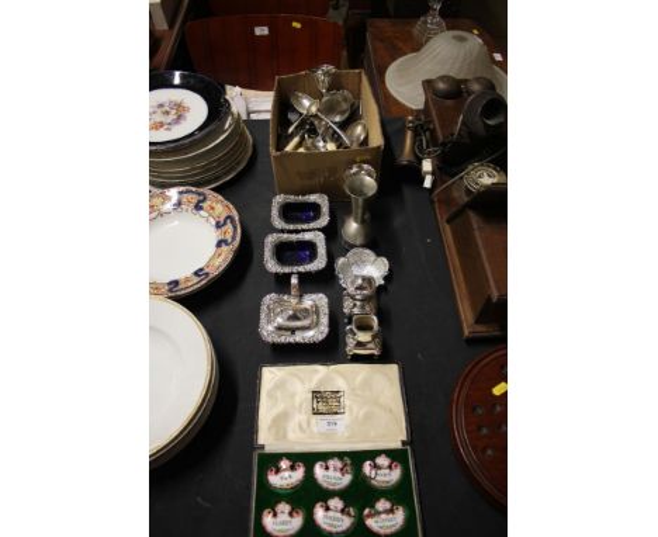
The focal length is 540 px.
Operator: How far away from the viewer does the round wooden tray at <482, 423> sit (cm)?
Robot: Approx. 86.4 cm.
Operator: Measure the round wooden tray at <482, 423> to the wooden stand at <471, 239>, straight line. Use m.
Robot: Approx. 0.314 m.
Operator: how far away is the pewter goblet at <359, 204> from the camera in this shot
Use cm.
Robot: Approx. 101.6 cm.
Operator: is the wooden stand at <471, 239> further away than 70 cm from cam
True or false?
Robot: True.
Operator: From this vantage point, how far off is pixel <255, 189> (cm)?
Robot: Approx. 120.0 cm.
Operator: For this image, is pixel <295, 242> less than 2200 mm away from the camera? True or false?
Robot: True.
